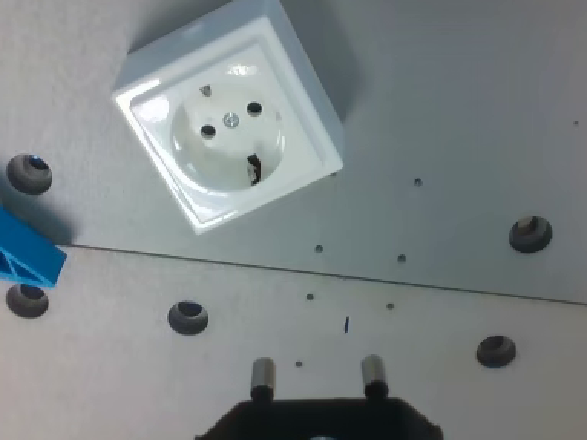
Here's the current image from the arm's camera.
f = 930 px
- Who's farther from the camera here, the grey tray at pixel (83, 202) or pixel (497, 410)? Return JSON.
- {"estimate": null}
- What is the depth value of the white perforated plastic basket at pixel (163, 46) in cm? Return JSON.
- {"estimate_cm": null}
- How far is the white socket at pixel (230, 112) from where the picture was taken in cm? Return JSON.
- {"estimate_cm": 33.7}
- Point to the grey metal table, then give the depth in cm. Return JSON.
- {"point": [573, 36], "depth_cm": 36.3}
